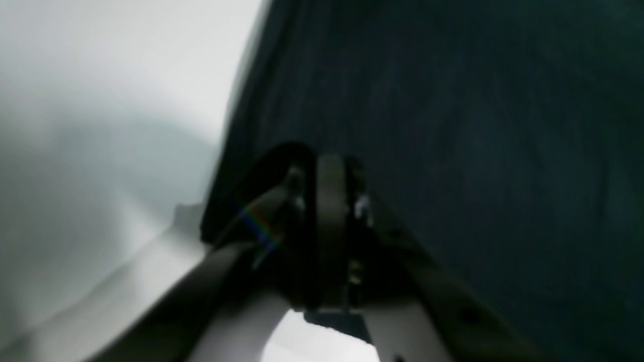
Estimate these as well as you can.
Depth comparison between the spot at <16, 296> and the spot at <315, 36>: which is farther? My answer is the spot at <315, 36>.
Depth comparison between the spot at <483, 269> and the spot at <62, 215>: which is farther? My answer is the spot at <483, 269>.
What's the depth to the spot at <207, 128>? Roughly 18.5 cm from the viewpoint.
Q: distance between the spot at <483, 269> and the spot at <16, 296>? Roughly 23.0 cm in a straight line.
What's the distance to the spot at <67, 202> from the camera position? Close to 16.1 cm.
